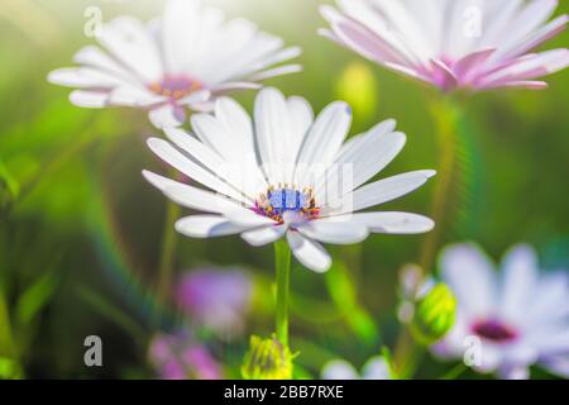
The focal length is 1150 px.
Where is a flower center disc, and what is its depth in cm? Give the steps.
Position in the image: (287, 204)
Edges: (256, 203), (315, 204)
Size in pixels = √((315 − 256)² + (204 − 203)²) = 59 px
Real size ≈ 1.4 cm
Distance = focal length × real size ÷ size in pixels = 1150 × 1.4 ÷ 59 = 27.3 cm
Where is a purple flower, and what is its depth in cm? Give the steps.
Position in the image: (215, 298)
Edges: (176, 287), (248, 306)
Size in pixels = √((248 − 176)² + (306 − 287)²) = 74 px
Real size ≈ 2.3 cm
Distance = focal length × real size ÷ size in pixels = 1150 × 2.3 ÷ 74 = 35.7 cm
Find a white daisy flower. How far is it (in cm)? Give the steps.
Position in the image: (286, 177)
Edges: (152, 149), (420, 185)
Size in pixels = √((420 − 152)² + (185 − 149)²) = 270 px
Real size ≈ 6.2 cm
Distance = focal length × real size ÷ size in pixels = 1150 × 6.2 ÷ 270 = 26.4 cm
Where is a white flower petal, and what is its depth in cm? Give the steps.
Position in the image: (379, 193)
Edges: (323, 213), (435, 172)
Size in pixels = √((435 − 323)² + (213 − 172)²) = 119 px
Real size ≈ 2.6 cm
Distance = focal length × real size ÷ size in pixels = 1150 × 2.6 ÷ 119 = 25.1 cm
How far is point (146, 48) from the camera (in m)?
0.302
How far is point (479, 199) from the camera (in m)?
0.392
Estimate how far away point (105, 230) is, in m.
0.364
